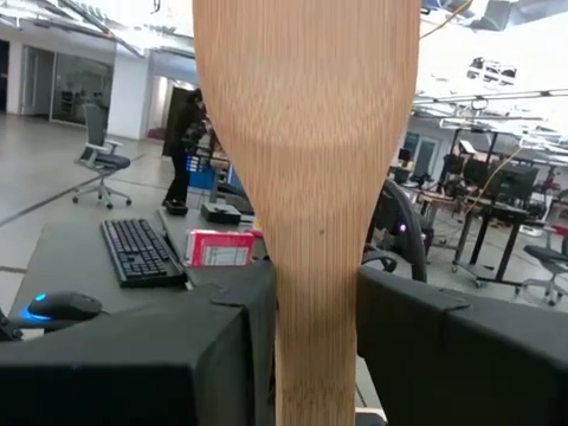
1. How far does the camera sit from the blade seen at x=305, y=108?
The depth is 0.10 m.
2. Pixel x=65, y=179 — depth?
About 4.90 m from the camera.
3. What's the z-distance of pixel x=311, y=30 from the camera?
Around 0.10 m.
4. What's the depth of pixel x=378, y=104 in this frame?
Depth: 0.10 m.
5. Would you say pixel x=6, y=105 is behind pixel x=153, y=239, depth-wise, from the camera's view? Reply YES or NO.
YES
6. camera to pixel x=510, y=188 distance pls
I'd say 4.35 m.
